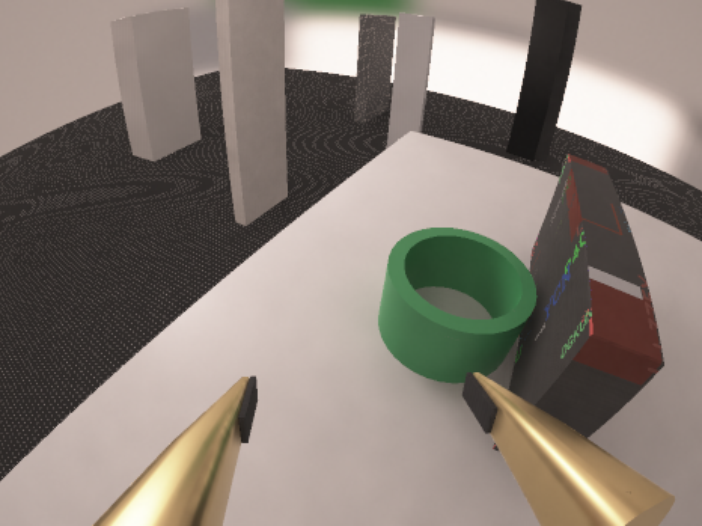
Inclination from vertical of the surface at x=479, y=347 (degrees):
0°
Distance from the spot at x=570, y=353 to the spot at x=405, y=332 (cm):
9.7 cm
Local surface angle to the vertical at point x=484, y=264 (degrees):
0°
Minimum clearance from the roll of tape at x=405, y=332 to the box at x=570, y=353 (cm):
0.6 cm
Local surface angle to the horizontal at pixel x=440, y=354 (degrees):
90°
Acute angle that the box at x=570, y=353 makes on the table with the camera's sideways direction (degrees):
63°
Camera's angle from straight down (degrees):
50°
